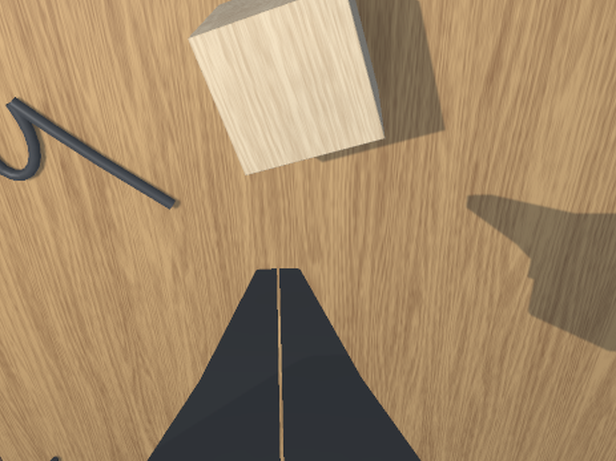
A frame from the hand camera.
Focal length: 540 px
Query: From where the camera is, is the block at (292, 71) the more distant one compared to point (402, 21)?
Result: Nope
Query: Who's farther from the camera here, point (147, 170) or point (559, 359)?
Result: Point (559, 359)
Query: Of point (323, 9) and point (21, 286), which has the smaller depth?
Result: Point (323, 9)
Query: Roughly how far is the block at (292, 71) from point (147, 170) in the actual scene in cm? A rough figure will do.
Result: 14 centimeters
